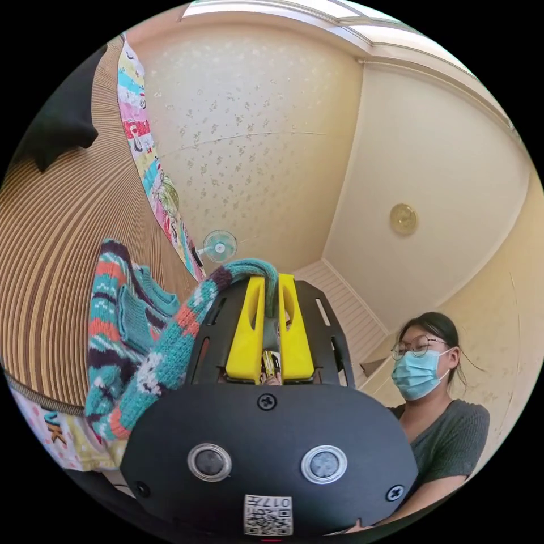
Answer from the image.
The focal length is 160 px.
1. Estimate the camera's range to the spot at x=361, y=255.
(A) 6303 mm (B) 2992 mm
B
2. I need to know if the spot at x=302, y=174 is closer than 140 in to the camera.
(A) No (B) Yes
B
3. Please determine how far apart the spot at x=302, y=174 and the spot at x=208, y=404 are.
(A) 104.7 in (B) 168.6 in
A
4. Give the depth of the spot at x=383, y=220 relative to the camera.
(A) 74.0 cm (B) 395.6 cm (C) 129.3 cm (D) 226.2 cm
D
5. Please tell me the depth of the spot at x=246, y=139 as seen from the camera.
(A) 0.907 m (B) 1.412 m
B
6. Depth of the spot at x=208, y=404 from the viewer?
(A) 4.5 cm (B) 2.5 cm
A
